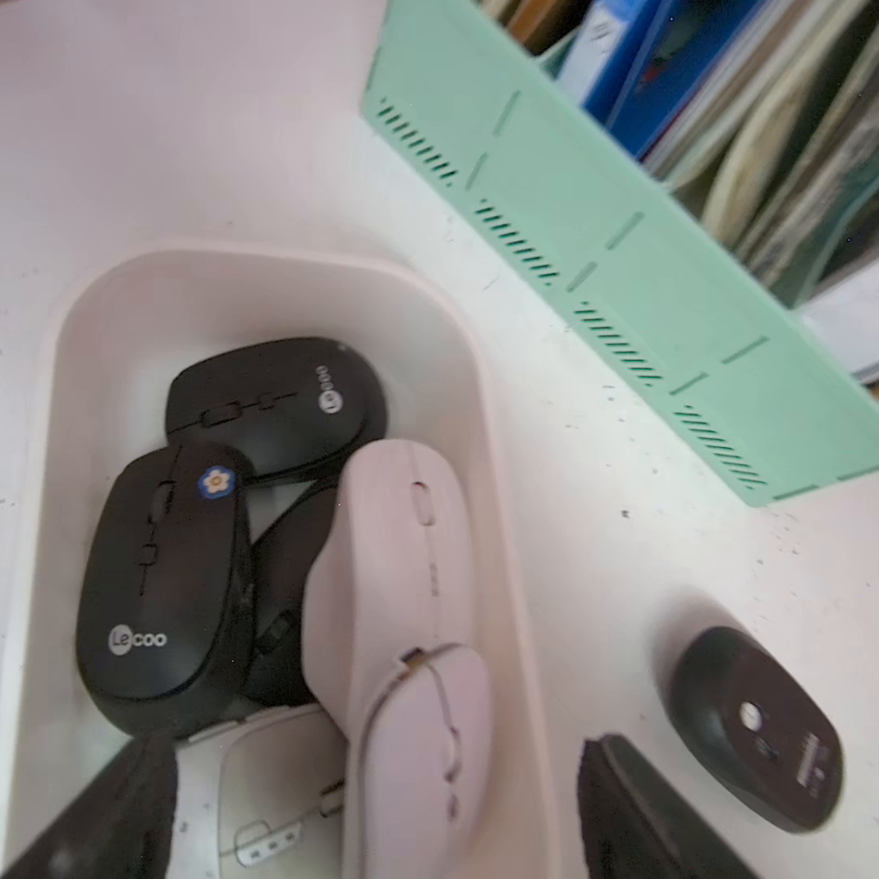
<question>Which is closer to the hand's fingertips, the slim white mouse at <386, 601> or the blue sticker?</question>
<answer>slim white mouse</answer>
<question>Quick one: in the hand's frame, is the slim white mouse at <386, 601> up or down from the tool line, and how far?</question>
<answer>down by 38 mm</answer>
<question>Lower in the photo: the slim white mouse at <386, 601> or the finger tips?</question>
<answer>the finger tips</answer>
